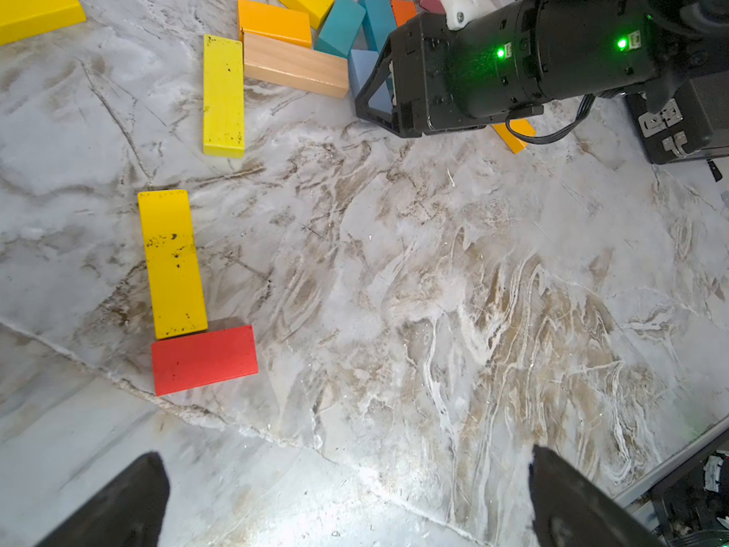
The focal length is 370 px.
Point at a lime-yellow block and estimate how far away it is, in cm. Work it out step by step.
Pixel: (224, 56)
Endpoints: (223, 38), (223, 156)
Size in pixels = 156 - 38 = 118 px
Physical size ~ 9.2 cm
Depth = focal length * physical size / size in pixels = 370 * 9.2 / 118 = 28.8 cm
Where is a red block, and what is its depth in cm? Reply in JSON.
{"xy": [195, 360], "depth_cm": 22.3}
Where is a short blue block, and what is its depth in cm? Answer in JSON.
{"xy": [337, 36], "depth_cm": 32.8}
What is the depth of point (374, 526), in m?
0.252
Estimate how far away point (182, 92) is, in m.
0.278
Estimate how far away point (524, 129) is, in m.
0.391
